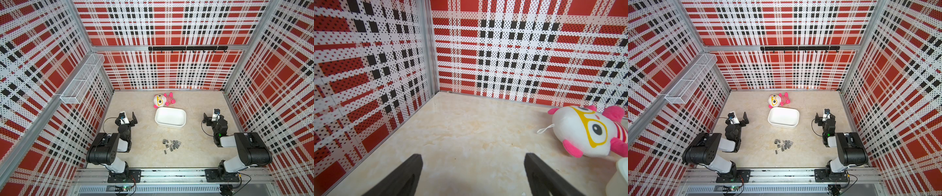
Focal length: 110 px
Is point (357, 100) less than 500 millimetres away from where the picture was taken?
A: Yes
B: No
A
Is it the case that the plush doll at (585, 132) lies farther from the camera than point (512, 12)?
A: No
B: Yes
A
Which one is more in the foreground, point (441, 78) or point (561, 177)?
A: point (441, 78)
B: point (561, 177)
B
Depth check: which is nearer the camera, point (486, 143) or point (493, 50)?
A: point (486, 143)
B: point (493, 50)
A
If you measured straight from point (486, 143) to the plush doll at (585, 132) with a ruler, what would you get?
A: 116 millimetres
B: 220 millimetres
C: 419 millimetres
B
